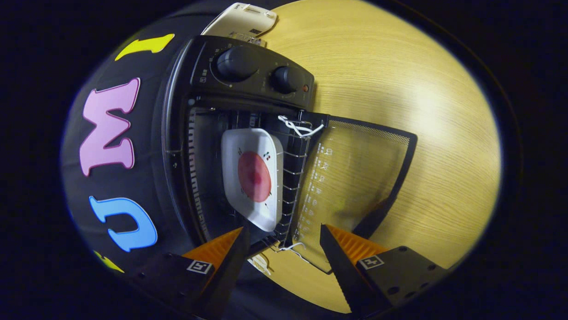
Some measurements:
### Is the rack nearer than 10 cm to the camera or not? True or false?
False

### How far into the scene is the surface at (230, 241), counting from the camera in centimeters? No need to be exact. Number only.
10

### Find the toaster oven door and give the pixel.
(354, 180)

